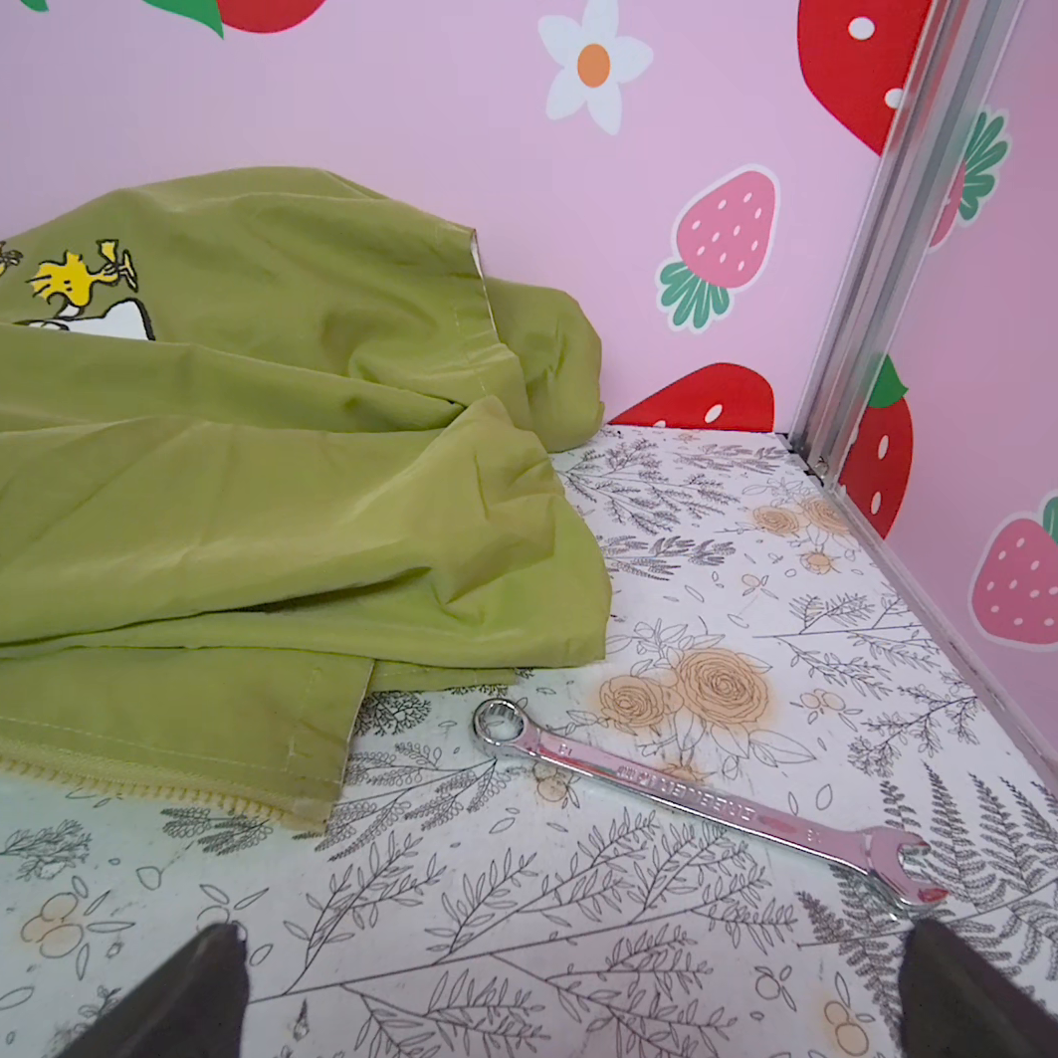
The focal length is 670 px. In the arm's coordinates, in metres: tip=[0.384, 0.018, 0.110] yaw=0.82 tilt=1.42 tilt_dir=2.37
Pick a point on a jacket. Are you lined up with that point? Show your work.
Jacket: at (94, 495)
Spot straight below the gripper: below the image
Gap right in the image ≈ -0.155 m
Gap up in the image ≈ 0.155 m
Image right, in the arm's axes = (cos(yaw), sin(yaw)) = (cos(0.82), sin(0.82)) = (0.682, 0.731)
Image up, in the arm's axes = (-sin(yaw), cos(yaw)) = (-0.731, 0.682)
Move = gap right * image right + gap up * image up = -0.155 * (0.682, 0.731) + 0.155 * (-0.731, 0.682) = (-0.219, -0.008) m
Goal = tip + move = (0.384, 0.018) + (-0.219, -0.008) = (0.165, 0.010) m
Distance to move = sqrt((-0.219)^2 + (-0.008)^2) = 0.219 m
Lined up (within 0.02 m)? 0.219 >= 0.02, so no
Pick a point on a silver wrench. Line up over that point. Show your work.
Silver wrench: at (696, 803)
Spot straight below the gripper: below the image
Gap right in the image ≈ 0.058 m
Gap up in the image ≈ 0.101 m
Image right, in the arm's axes = (cos(yaw), sin(yaw)) = (cos(0.82), sin(0.82)) = (0.682, 0.731)
Image up, in the arm's axes = (-sin(yaw), cos(yaw)) = (-0.731, 0.682)
Move = gap right * image right + gap up * image up = 0.058 * (0.682, 0.731) + 0.101 * (-0.731, 0.682) = (-0.034, 0.111) m
Goal = tip + move = (0.384, 0.018) + (-0.034, 0.111) = (0.350, 0.129) m
Distance to move = sqrt((-0.034)^2 + 0.111^2) = 0.116 m
Already lined up (within 0.02 m)? 0.116 >= 0.02, so no
